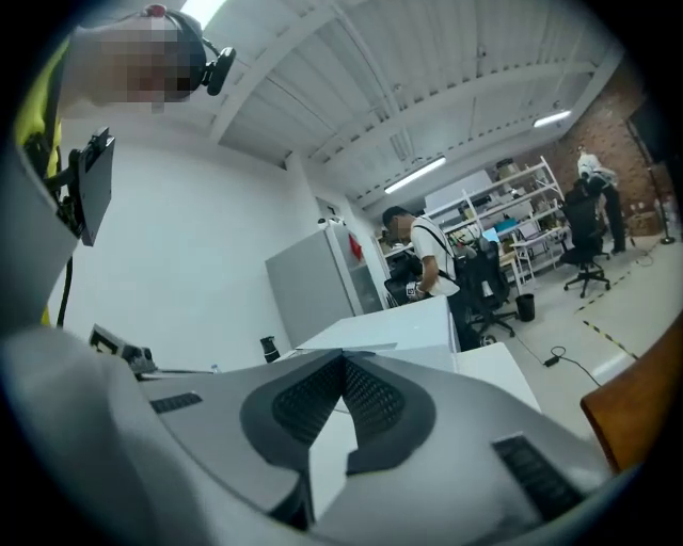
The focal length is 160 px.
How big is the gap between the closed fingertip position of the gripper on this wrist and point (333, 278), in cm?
75.4

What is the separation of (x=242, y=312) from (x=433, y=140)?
11.893ft

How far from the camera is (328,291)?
874 millimetres

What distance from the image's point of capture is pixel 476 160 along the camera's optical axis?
98.03 inches

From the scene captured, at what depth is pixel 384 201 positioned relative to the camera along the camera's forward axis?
11.995 ft

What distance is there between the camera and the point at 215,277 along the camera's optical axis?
2.752 feet

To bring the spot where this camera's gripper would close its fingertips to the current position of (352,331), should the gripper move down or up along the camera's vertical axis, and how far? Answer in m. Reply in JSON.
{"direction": "down", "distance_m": 0.143}

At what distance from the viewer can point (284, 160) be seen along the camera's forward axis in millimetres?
1864

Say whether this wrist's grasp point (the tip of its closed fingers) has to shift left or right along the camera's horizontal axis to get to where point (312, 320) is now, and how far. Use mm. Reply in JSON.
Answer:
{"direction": "left", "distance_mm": 172}

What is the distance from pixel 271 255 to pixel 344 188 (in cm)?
241.6

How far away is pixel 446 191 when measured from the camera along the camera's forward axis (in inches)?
133.01

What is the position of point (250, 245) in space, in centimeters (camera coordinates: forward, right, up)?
(111.8, -69.7, 18.0)

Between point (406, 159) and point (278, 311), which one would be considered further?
point (406, 159)

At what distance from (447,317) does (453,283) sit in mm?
863

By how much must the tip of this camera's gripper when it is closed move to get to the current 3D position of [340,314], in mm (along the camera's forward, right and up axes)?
(745, -1, -187)

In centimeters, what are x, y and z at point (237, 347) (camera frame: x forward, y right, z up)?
(79.5, -61.5, -45.5)

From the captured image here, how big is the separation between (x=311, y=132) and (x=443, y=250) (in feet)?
6.38

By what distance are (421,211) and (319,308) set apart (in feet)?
14.24

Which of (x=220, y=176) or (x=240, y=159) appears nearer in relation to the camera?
(x=220, y=176)

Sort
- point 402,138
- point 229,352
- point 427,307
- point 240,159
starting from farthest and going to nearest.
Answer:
1. point 402,138
2. point 240,159
3. point 229,352
4. point 427,307

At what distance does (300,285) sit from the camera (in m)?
0.94

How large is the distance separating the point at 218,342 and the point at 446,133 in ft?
12.97

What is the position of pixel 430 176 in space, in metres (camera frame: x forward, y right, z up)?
(3.072, 1.979, 2.094)

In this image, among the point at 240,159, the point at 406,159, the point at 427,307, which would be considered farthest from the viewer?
the point at 406,159

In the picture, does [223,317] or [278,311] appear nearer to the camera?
[223,317]

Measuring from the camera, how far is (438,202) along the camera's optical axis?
3.54m

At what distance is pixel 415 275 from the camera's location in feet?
8.05
